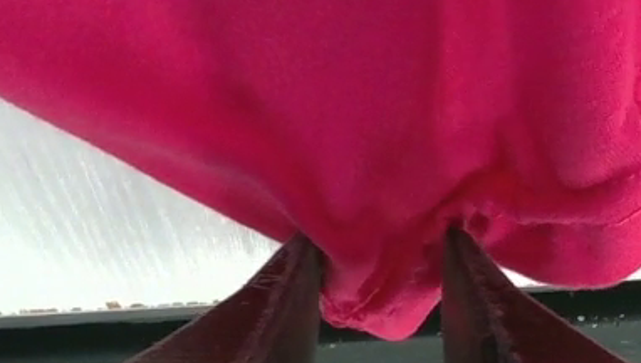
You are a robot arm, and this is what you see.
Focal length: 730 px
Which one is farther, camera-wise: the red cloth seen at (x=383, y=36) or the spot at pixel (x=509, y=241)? Looks like the spot at pixel (x=509, y=241).
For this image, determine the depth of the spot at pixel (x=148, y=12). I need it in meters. Approximately 0.115m.
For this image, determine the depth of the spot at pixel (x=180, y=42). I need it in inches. Somewhere near 4.7in.
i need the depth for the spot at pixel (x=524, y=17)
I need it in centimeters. Around 10.9cm.
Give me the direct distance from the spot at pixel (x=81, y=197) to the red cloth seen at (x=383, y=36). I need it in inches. Roughly 2.7in.
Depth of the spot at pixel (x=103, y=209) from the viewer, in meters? That's 0.148m.
